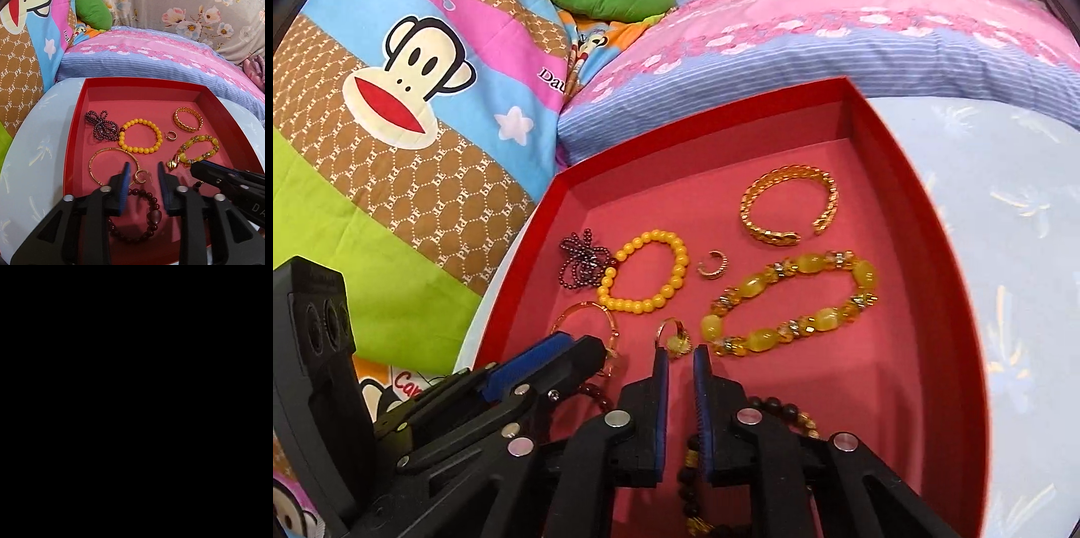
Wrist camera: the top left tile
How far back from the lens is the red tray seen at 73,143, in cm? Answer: The red tray seen at 73,143 has a depth from the camera of 12.1 centimetres.
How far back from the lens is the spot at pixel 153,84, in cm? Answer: The spot at pixel 153,84 has a depth from the camera of 21.0 centimetres.
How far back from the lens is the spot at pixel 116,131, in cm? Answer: The spot at pixel 116,131 has a depth from the camera of 17.6 centimetres.
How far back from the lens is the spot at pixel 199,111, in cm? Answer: The spot at pixel 199,111 has a depth from the camera of 23.7 centimetres.
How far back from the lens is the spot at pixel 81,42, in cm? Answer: The spot at pixel 81,42 has a depth from the camera of 38.5 centimetres.
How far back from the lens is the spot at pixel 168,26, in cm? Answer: The spot at pixel 168,26 has a depth from the camera of 72.5 centimetres.
